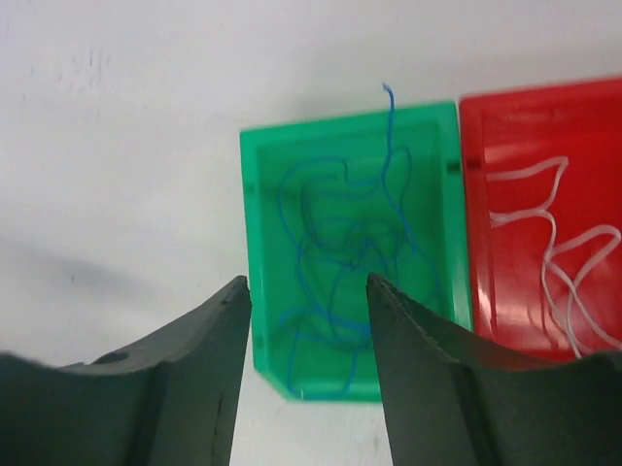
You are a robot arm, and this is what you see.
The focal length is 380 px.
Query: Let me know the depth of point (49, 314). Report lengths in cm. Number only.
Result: 35.8
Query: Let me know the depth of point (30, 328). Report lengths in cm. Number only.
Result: 36.5
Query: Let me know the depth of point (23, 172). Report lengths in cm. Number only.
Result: 36.5
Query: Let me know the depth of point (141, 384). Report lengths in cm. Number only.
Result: 5.3
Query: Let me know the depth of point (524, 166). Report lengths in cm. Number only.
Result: 24.4
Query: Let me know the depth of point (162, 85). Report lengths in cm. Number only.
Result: 32.1
